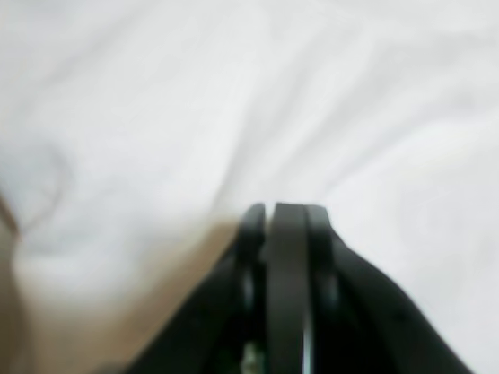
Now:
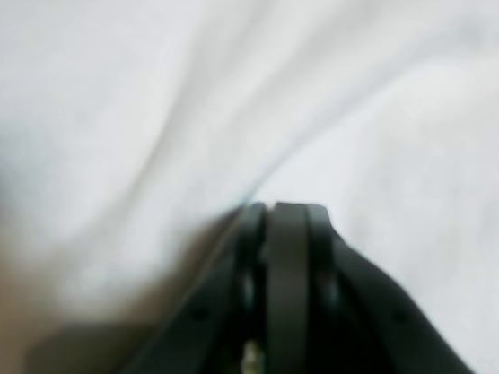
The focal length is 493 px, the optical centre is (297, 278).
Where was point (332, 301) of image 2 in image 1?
on the gripper
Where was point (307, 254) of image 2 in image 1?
on the gripper
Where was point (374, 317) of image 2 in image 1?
on the gripper
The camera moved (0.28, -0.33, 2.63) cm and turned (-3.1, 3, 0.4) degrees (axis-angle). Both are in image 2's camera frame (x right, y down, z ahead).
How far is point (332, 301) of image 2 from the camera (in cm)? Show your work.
In image 1: it moves with the camera, so can't triangulate
Depth by eye ≈ 8.9 cm
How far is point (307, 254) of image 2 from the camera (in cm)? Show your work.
In image 1: it moves with the camera, so can't triangulate
Depth by eye ≈ 9.3 cm
